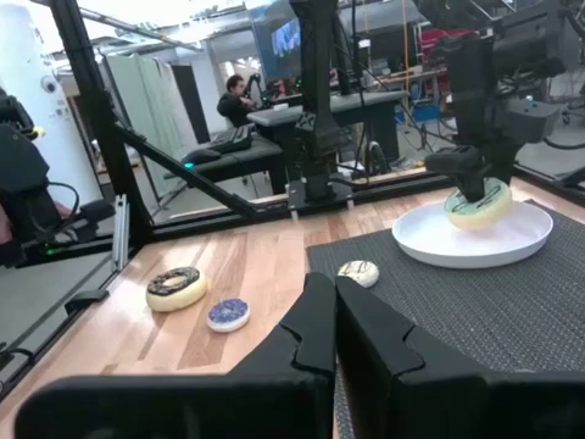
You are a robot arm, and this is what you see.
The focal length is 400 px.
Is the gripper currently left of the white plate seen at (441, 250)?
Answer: yes
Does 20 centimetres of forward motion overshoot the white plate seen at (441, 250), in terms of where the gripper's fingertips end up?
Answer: no
